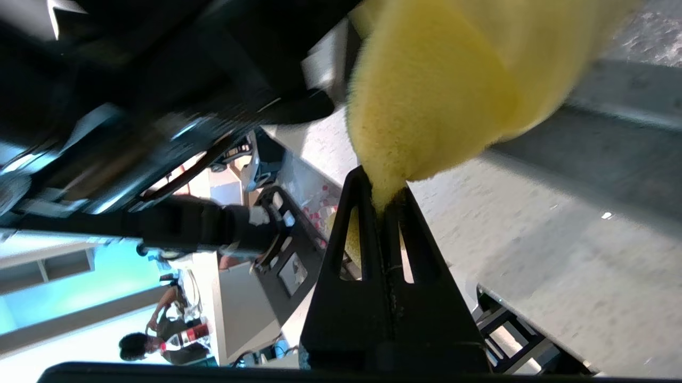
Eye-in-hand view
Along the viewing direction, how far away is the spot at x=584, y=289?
The spot at x=584, y=289 sits about 20.6 cm away.
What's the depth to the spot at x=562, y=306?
Maybe 21.9 cm.
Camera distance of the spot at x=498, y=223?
About 24.7 cm.
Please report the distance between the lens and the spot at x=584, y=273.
20.4 cm from the camera.
